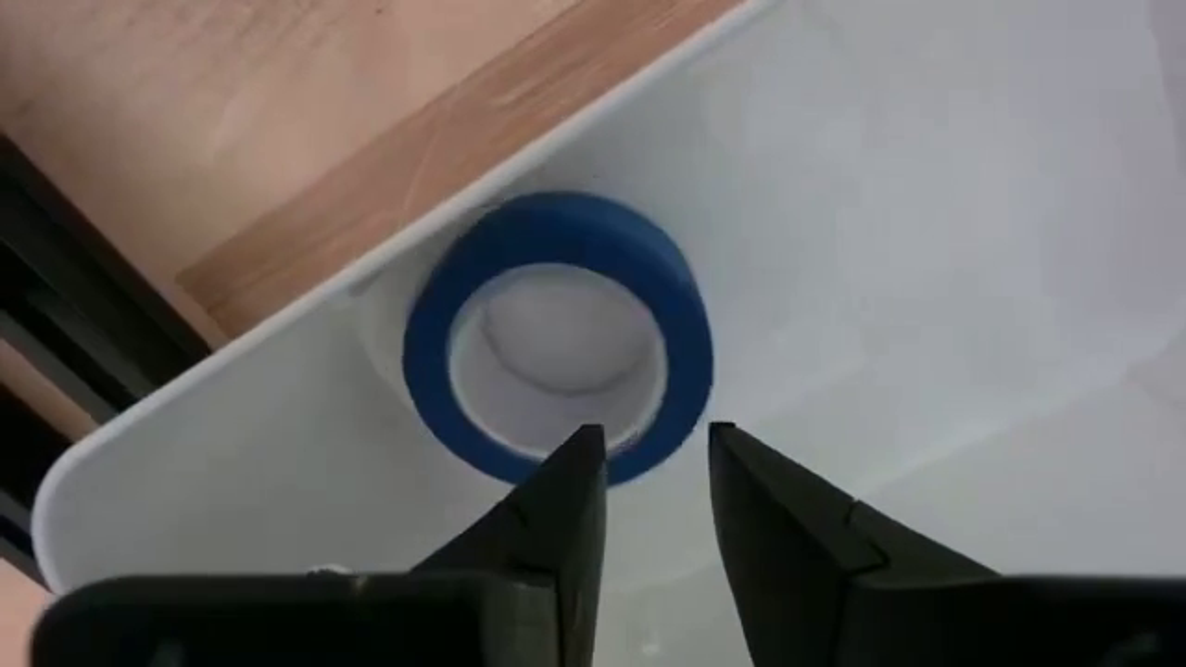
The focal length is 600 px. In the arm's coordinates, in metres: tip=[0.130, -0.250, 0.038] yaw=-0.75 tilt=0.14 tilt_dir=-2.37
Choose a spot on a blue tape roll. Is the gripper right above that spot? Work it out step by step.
Blue tape roll: at (553, 228)
Spot straight below the gripper: (639, 329)
Gap right in the picture ~ -0.019 m
Gap up in the picture ~ 0.030 m
Picture right, in the arm's axes = (cos(yaw), sin(yaw)) = (cos(-0.75), sin(-0.75)) = (0.732, -0.682)
Picture up, in the arm's axes = (-sin(yaw), cos(yaw)) = (0.682, 0.732)
Move = gap right * picture right + gap up * picture up = -0.019 * (0.732, -0.682) + 0.030 * (0.682, 0.732) = (0.007, 0.035) m
New position = tip + move = (0.130, -0.250) + (0.007, 0.035) = (0.137, -0.215) m
Distance to move = sqrt(0.007**2 + 0.035**2) = 0.036 m
Lined up (within 0.02 m)? 0.036 >= 0.02, so no
